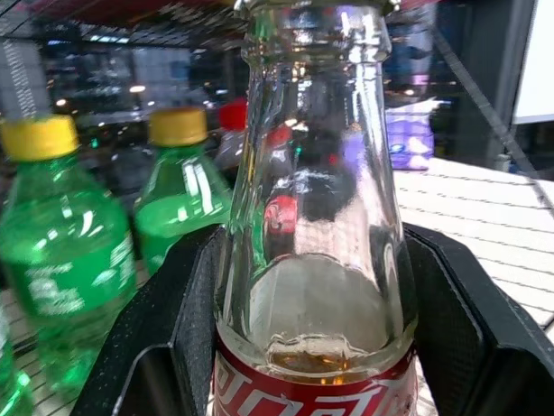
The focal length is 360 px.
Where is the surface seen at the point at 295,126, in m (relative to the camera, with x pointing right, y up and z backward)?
(0.004, 0.017, -0.074)

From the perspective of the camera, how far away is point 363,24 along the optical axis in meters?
0.069

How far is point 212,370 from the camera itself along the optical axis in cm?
7.9

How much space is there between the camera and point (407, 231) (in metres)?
0.085

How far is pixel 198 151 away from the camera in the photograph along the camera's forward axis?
0.212 metres

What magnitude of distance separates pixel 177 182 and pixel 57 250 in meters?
0.070

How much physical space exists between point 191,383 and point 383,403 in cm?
3.8

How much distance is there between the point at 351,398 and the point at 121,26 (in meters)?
0.265

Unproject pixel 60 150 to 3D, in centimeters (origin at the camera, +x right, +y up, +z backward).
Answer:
(-10.4, 2.8, -17.1)

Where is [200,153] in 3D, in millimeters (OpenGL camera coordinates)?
(-46, 33, -215)

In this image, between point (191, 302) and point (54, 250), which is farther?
point (54, 250)

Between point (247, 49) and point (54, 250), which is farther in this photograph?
point (54, 250)

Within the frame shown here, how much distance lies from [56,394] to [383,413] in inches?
7.93

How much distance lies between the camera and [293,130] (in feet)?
0.244

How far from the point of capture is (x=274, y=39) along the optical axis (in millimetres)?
71

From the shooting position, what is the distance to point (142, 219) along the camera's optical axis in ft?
0.694

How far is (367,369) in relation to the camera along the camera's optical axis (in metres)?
0.069

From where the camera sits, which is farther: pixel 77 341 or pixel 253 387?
pixel 77 341

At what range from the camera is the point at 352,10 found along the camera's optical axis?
68 millimetres

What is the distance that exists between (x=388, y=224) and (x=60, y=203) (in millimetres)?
162
